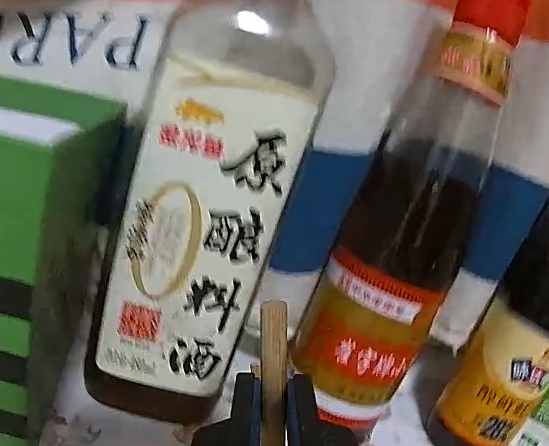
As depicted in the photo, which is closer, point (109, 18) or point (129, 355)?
point (129, 355)

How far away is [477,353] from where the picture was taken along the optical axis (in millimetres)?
241

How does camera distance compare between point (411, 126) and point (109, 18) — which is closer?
point (411, 126)

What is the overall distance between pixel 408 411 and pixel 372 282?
136 millimetres

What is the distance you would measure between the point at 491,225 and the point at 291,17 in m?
0.16

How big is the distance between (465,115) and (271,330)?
0.449 feet

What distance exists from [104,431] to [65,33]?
0.21 m

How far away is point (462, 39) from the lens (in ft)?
0.59

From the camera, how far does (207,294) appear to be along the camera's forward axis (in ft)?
0.59

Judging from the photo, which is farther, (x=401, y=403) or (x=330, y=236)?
(x=401, y=403)

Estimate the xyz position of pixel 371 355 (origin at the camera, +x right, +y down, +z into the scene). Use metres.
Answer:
(0.046, 0.062, 0.203)

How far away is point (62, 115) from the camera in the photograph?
21.1 centimetres

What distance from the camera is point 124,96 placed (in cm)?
22.6

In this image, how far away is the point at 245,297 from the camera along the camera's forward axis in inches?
7.29

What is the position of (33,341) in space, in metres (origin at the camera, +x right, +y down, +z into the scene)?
(-0.074, 0.035, 0.120)

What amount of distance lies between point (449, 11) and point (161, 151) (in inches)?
5.92

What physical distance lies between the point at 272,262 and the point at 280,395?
0.11 metres

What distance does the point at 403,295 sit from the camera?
0.20 meters

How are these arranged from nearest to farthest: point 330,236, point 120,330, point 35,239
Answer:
point 35,239
point 120,330
point 330,236

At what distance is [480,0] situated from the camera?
176 millimetres

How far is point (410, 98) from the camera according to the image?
19.9 cm

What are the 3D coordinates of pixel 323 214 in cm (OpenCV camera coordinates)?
(2.3, -0.4, 21.3)

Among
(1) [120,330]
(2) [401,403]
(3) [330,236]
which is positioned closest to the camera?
(1) [120,330]
